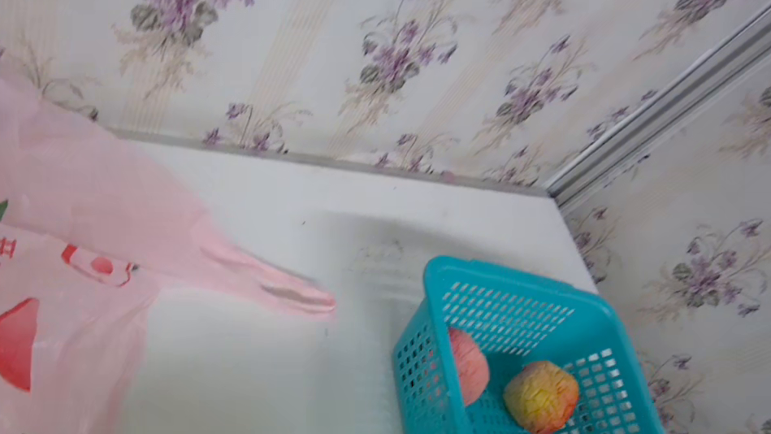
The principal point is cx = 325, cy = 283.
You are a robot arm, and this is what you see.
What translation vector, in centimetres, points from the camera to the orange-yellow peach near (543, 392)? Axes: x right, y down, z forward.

(22.0, 10.1, 53.9)

